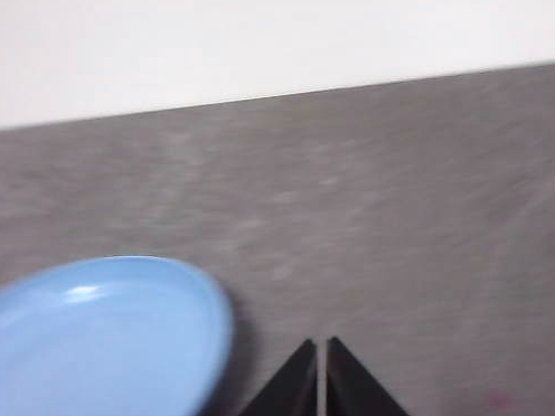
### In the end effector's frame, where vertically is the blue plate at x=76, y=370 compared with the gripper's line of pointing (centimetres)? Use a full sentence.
On the wrist cam picture, the blue plate at x=76, y=370 is away from where the fingers aim, vertically, by 11.1 cm down.

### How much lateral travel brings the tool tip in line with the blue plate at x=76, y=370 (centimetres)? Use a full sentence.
Laterally, the blue plate at x=76, y=370 lies away from the gripper tips by 14.3 cm left.

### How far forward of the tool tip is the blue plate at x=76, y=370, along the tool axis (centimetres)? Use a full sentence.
The forward offset of the blue plate at x=76, y=370 from the gripper's fingertips along the approach axis is 14.5 cm.

